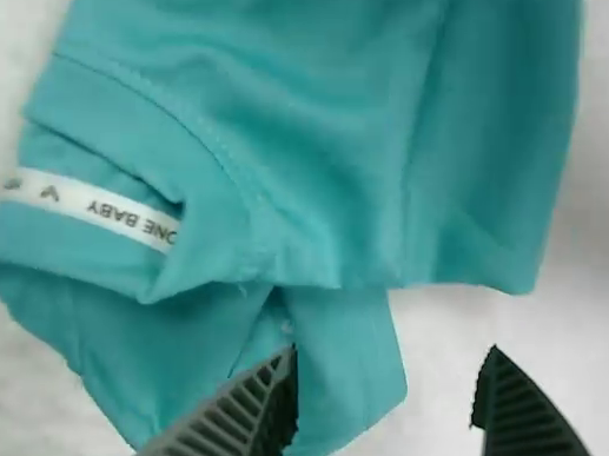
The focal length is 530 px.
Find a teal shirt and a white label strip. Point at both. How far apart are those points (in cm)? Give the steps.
Teal shirt: at (344, 141), depth ≈ 17.0 cm
White label strip: at (38, 185), depth ≈ 17.6 cm
Difference across the image ≈ 10.1 cm
Depth difference = 17.6 − 17.0 = 0.6 cm
Straight-line distance = √(difference across the image² + depth difference²) = √(10.1² + 0.6²) = 10.1 cm
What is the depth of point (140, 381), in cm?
20.7
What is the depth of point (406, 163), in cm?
17.7
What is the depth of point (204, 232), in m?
0.175
